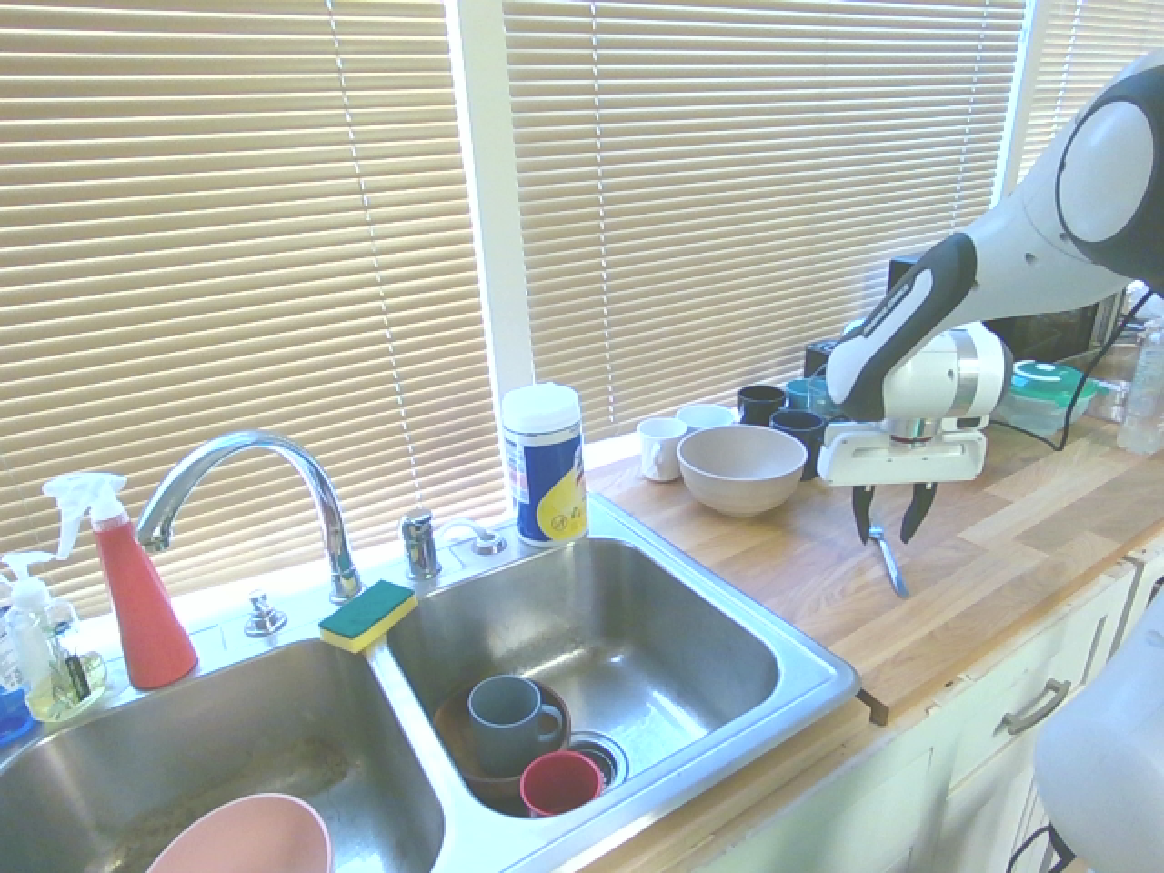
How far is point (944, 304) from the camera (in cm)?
58.9
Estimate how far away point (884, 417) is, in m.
0.74
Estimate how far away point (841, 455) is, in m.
0.88
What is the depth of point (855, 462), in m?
0.88
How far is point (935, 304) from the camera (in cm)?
59.4
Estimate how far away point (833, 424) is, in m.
0.87
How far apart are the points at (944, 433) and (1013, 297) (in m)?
0.33
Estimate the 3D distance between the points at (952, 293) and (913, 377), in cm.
14.9
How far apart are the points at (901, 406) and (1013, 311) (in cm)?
17.0
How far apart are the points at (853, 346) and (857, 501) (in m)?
0.27
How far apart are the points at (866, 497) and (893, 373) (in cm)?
26.4
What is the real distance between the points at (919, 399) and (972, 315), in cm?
14.7
